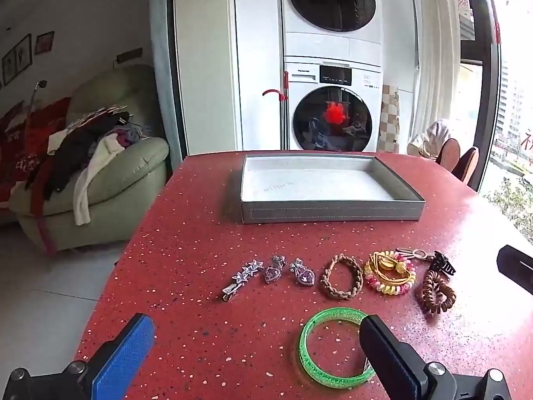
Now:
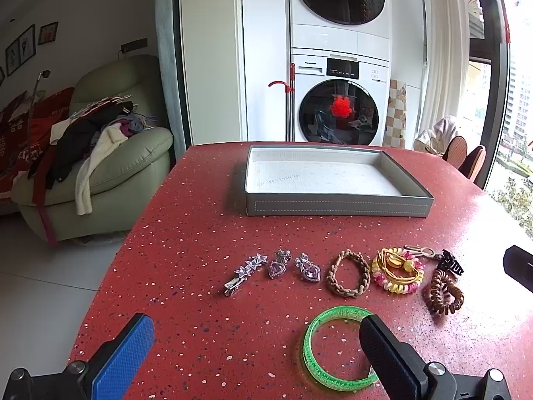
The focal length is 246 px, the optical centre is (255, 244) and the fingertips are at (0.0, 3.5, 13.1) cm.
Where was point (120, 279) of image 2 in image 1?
[121, 287]
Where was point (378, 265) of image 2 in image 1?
[371, 267]
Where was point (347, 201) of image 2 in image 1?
[340, 207]
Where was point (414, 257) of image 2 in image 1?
[406, 259]
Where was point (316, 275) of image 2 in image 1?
[310, 279]
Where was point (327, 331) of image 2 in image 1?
[322, 332]
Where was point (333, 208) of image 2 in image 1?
[326, 214]
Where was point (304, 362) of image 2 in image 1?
[300, 361]
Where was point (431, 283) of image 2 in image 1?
[423, 284]
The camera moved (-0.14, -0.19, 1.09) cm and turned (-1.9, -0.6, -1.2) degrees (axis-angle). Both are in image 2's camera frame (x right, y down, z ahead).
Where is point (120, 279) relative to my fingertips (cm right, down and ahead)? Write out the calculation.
Same point in image 1: (121, 287)
Lens distortion: too large to triangulate
Estimated depth ≈ 25.0 cm
Right of the camera ≈ -15.5 cm
Down from the camera ≈ 4.0 cm
Offset = (right, down, depth) − fingertips = (-15.5, 4.0, 25.0) − (0.0, 3.5, 13.1) = (-15.5, 0.5, 11.9) cm
Would closing now pinch that exact spot? no
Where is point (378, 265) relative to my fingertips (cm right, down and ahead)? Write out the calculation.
Same point in image 1: (371, 267)
Lens distortion: too large to triangulate
Estimated depth ≈ 23.6 cm
Right of the camera ≈ 13.1 cm
Down from the camera ≈ 2.2 cm
Offset = (right, down, depth) − fingertips = (13.1, 2.2, 23.6) − (0.0, 3.5, 13.1) = (13.1, -1.3, 10.5) cm
Would closing now pinch that exact spot? no
